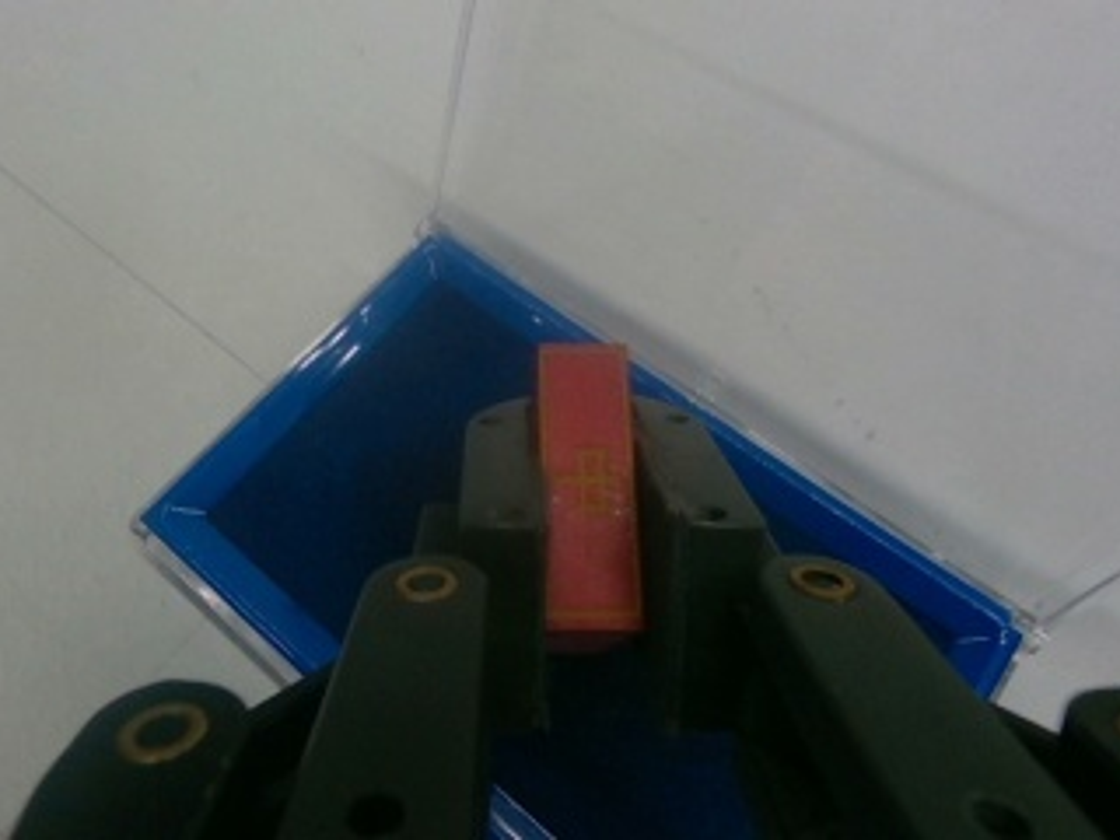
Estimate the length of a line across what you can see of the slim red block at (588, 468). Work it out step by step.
True size ≈ 3.8 cm
Edges: (583, 343), (596, 647)
Size in the image = √((596 - 583)² + (647 - 343)²) = 304 px
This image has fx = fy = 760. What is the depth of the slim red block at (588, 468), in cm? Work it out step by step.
Depth = focal length × true size / size in the image = 760 × 3.8 / 304 = 9.5 cm
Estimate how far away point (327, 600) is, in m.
0.133
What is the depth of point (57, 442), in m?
0.163
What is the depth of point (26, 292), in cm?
18.0
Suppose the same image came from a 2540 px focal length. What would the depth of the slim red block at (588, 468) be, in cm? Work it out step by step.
Depth = focal length × true size / size in the image = 2540 × 3.8 / 304 = 31.8 cm
